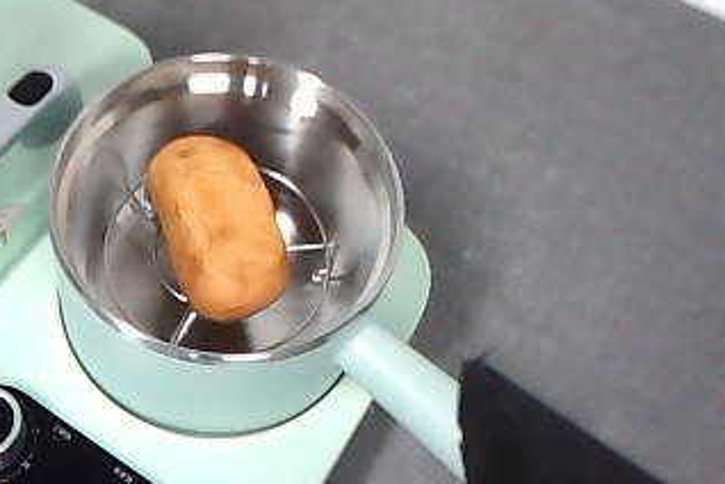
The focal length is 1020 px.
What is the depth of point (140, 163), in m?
0.485
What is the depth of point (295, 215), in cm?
48.4
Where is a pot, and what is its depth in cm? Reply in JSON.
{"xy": [190, 373], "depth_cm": 41.7}
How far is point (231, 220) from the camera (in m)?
0.446
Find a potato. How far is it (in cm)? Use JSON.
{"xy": [206, 188], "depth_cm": 45.3}
